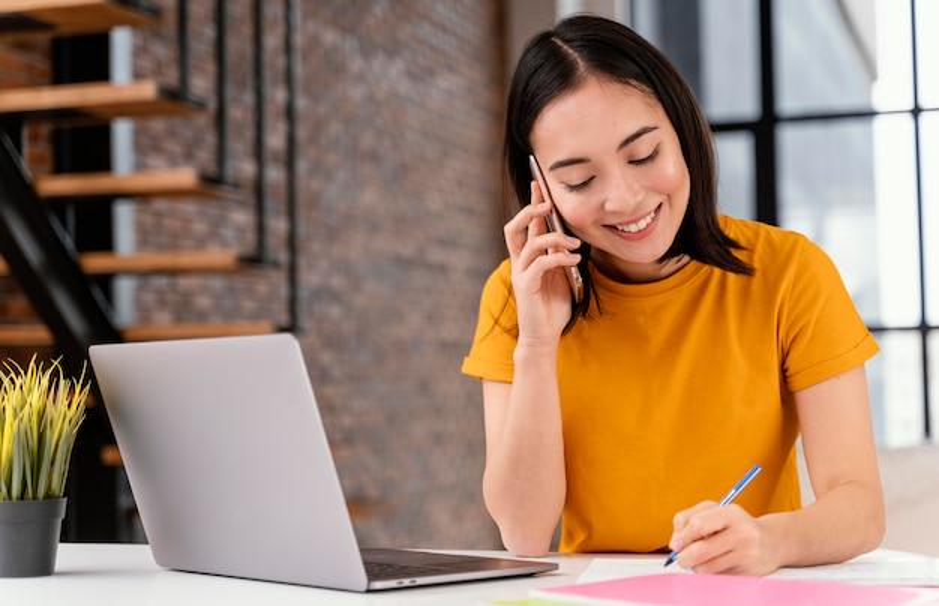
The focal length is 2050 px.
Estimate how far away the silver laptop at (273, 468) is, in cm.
155.3
